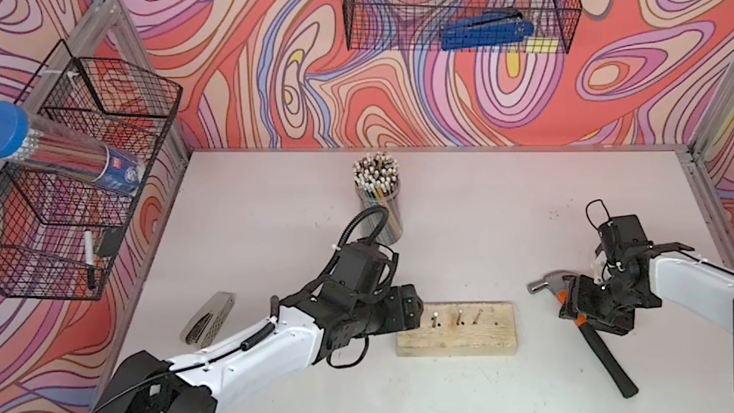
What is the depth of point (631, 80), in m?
1.14
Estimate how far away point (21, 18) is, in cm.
76.1
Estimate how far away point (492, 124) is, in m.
1.22
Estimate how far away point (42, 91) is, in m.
0.78
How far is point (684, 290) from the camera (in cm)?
63.7
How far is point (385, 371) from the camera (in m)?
0.92
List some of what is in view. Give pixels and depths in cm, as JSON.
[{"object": "blue tool in basket", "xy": [471, 31], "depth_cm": 83.4}, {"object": "clear tube with blue cap", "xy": [8, 129], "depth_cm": 62.6}, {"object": "grey stapler", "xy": [203, 324], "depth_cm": 93.4}]
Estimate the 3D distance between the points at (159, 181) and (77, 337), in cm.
40.2
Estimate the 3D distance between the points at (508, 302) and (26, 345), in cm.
74.6
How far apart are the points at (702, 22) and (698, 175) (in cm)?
35.6
